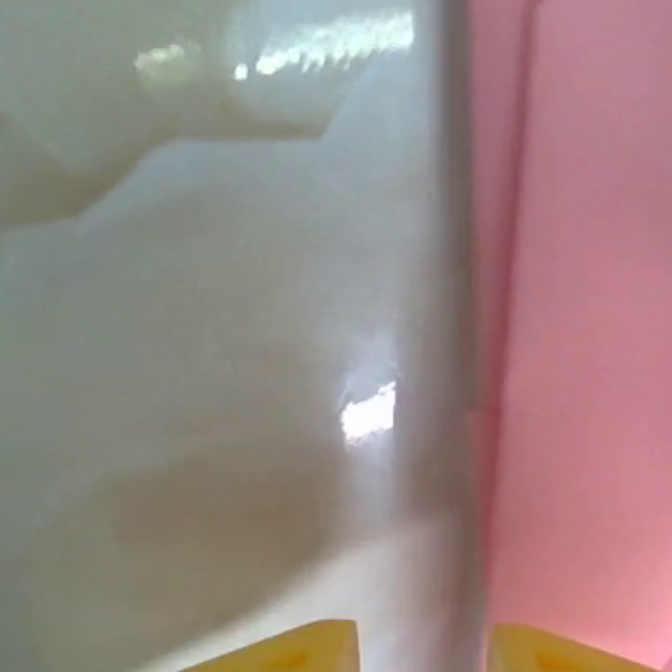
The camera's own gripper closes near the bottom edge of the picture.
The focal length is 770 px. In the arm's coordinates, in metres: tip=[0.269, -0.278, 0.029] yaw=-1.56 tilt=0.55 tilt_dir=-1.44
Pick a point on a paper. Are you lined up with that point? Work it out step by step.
Paper: pixel (645, 297)
Going straight down, the gripper lands at: (361, 581)
Gap right in the picture ≈ 0.040 m
Gap up in the picture ≈ 0.038 m
Picture right, in the arm's axes = (cos(yaw), sin(yaw)) = (cos(-1.56), sin(-1.56)) = (0.011, -1.000)
Picture up, in the arm's axes = (-sin(yaw), cos(yaw)) = (1.000, 0.011)
Move = gap right · picture right + gap up · picture up = 0.040 · (0.011, -1.000) + 0.038 · (1.000, 0.011) = (0.038, -0.040) m
Goal = tip + move = (0.269, -0.278) + (0.038, -0.040) = (0.307, -0.318) m
Distance to move = √(0.038² + (-0.040)²) = 0.055 m
Lined up (within 0.02 m)? 0.055 ≥ 0.02, so no
